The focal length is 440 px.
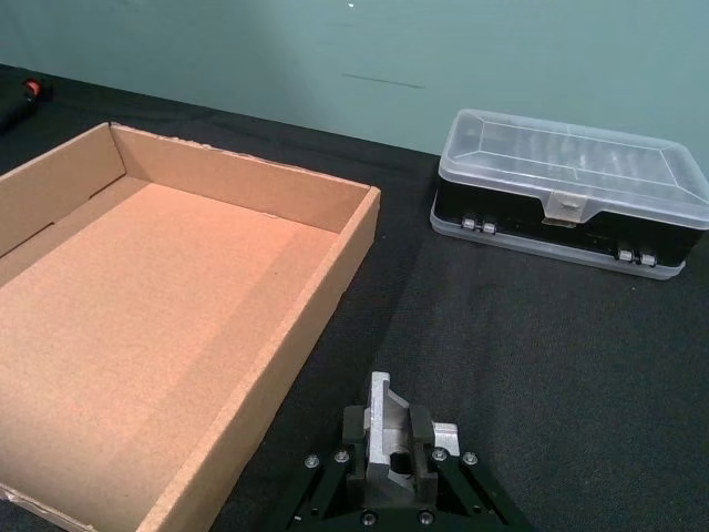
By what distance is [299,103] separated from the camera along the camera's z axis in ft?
2.24

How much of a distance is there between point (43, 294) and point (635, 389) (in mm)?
307

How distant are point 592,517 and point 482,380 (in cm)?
6.7

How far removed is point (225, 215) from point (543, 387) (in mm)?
216

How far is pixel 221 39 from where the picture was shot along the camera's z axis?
66.2 cm

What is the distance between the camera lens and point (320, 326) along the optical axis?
21.9cm

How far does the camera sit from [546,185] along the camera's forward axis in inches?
9.85

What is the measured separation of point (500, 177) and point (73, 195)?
27.2 centimetres

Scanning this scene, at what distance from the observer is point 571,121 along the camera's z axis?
552mm

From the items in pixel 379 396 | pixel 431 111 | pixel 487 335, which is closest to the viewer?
pixel 379 396

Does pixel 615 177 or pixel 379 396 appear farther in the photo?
pixel 615 177

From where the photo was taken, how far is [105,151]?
300 mm

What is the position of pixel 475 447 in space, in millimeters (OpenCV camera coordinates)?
(52, 77, 184)

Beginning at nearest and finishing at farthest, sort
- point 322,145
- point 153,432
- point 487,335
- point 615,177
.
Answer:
point 153,432
point 487,335
point 615,177
point 322,145

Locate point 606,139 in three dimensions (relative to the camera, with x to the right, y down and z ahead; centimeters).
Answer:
(17.0, -8.6, 29.0)

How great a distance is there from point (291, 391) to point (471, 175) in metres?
0.16

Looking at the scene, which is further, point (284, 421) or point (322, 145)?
point (322, 145)

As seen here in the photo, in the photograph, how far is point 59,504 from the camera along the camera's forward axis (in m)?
0.16

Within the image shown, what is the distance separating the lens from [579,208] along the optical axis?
0.814 feet

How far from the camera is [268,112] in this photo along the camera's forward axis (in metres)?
0.71

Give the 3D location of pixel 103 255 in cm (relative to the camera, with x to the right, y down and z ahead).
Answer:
(-14.9, -0.7, 25.8)

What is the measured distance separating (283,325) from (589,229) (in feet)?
0.63

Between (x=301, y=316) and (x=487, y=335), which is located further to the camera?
(x=487, y=335)
